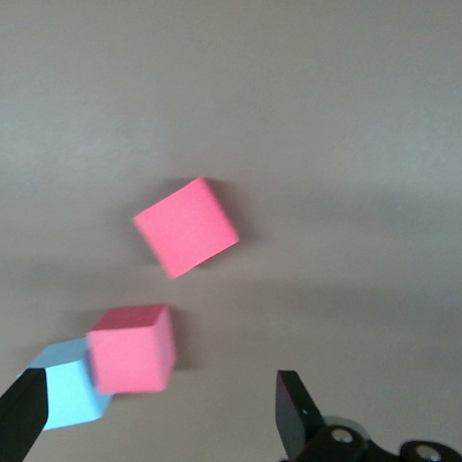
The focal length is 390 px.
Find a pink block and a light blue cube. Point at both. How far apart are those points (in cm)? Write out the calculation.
Pink block: at (186, 228), depth ≈ 31.0 cm
Light blue cube: at (76, 402), depth ≈ 34.7 cm
Offset in the image plane ≈ 18.3 cm
Depth offset = 34.7 - 31.0 = 3.7 cm
Total distance = √(offset in the image plane² + depth offset²) = √(18.3² + 3.7²) = 18.7 cm
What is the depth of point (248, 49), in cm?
33.8
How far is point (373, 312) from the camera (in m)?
0.368
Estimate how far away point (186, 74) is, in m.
0.346
